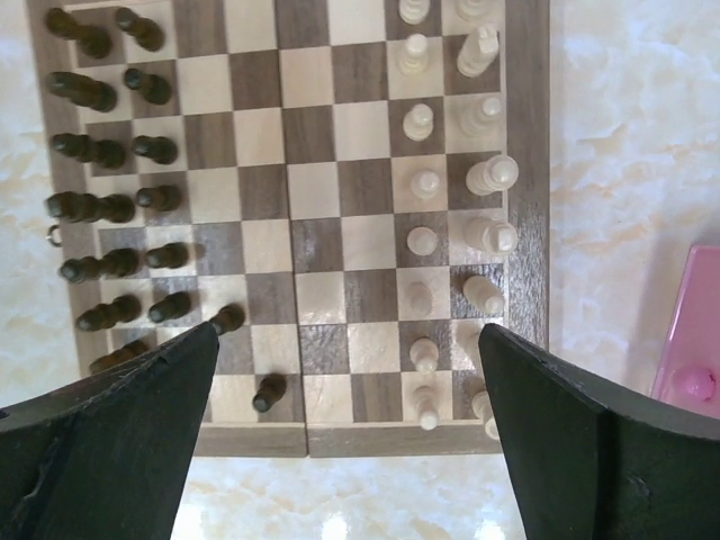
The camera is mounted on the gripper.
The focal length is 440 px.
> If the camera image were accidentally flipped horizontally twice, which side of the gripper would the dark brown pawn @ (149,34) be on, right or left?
Left.
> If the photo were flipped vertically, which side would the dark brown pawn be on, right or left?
Left.
